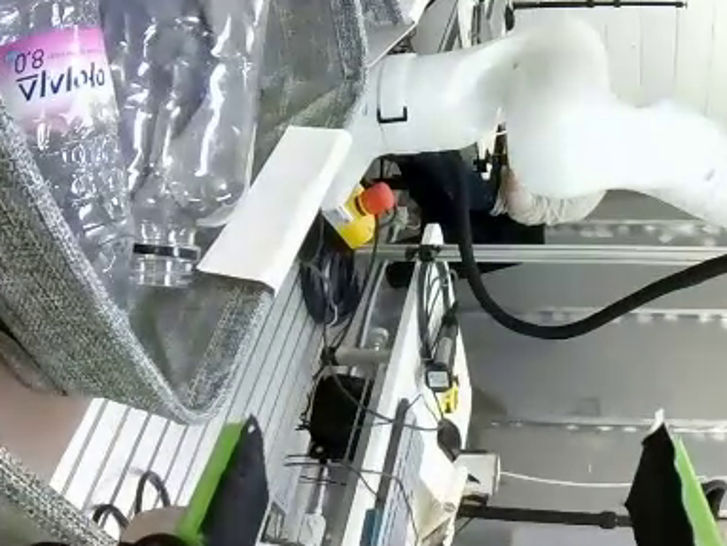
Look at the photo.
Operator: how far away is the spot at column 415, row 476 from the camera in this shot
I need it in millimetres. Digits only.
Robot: 1018
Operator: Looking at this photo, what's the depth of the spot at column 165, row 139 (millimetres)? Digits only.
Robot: 347
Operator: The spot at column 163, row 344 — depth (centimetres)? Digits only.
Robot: 30.4
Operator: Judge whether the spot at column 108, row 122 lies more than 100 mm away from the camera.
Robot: yes
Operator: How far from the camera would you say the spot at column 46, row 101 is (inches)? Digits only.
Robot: 8.5
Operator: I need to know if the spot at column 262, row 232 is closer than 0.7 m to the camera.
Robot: yes
